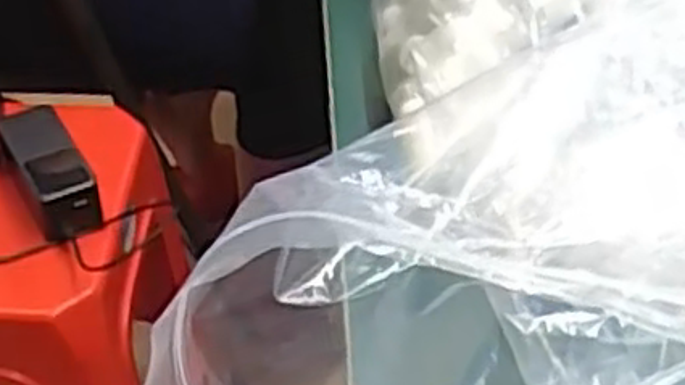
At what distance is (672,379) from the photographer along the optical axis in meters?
0.356

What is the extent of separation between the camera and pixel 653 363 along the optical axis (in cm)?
36.8

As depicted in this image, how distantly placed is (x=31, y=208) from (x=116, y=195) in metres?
0.186

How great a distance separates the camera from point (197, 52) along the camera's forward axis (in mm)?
1251

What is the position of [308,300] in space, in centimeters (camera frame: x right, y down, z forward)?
(-1.0, 3.1, 30.5)

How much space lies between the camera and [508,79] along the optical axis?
352 mm

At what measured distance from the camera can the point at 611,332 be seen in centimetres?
36.1

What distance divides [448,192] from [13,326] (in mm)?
611

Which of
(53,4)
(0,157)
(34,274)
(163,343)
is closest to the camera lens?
(163,343)

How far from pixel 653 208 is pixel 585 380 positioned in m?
0.061

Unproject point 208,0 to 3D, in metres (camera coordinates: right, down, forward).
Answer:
(-0.150, -0.214, 1.223)

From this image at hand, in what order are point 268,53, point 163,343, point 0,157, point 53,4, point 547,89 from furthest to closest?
point 268,53 > point 53,4 > point 0,157 > point 547,89 > point 163,343

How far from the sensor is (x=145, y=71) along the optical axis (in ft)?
4.151

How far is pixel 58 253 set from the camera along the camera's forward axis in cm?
90.4

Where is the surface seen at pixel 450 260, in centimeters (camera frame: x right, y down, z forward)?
(3.1, 2.0, 31.7)

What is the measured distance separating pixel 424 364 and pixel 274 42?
962mm

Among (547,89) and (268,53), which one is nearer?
(547,89)

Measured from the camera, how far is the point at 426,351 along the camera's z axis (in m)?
0.352

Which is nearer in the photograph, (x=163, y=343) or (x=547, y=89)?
(x=163, y=343)

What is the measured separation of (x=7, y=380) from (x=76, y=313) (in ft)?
0.314

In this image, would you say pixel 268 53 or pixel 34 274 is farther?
pixel 268 53

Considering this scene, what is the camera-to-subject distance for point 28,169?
0.948 m

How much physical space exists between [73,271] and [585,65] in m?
0.623
